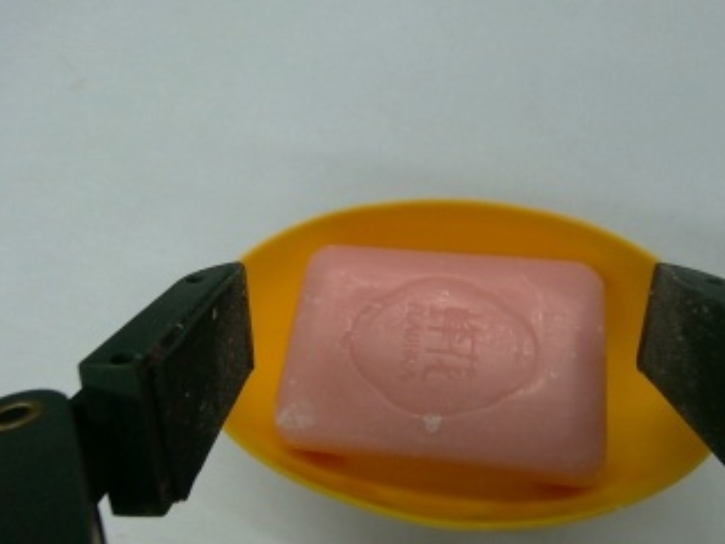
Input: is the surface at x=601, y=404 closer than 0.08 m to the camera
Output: No
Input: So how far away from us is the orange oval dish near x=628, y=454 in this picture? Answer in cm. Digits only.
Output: 10.6
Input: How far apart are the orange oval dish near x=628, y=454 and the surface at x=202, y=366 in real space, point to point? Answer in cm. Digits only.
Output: 9.3
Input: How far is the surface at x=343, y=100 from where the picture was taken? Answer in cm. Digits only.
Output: 22.3
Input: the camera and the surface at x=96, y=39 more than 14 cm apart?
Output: Yes
